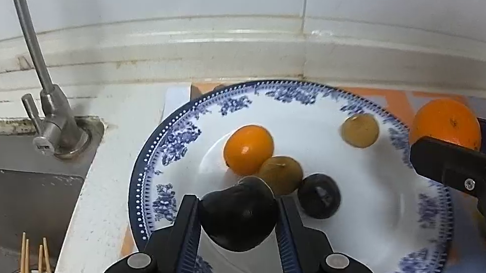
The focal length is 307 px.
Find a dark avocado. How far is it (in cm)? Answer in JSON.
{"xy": [240, 215], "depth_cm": 10.4}
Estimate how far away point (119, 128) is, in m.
0.248
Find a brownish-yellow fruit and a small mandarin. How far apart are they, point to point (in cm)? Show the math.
Brownish-yellow fruit: pixel (281, 174), depth ~ 17.9 cm
Small mandarin: pixel (249, 150), depth ~ 19.1 cm
Difference in the image plane ~ 2.4 cm
Depth difference = 19.1 - 17.9 = 1.2 cm
Distance = sqrt(difference in the image plane**2 + depth difference**2) = sqrt(2.4**2 + 1.2**2) = 2.7 cm
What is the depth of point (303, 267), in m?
0.076
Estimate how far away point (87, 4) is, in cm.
25.7
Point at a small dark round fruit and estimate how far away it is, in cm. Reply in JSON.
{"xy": [319, 195], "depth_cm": 16.9}
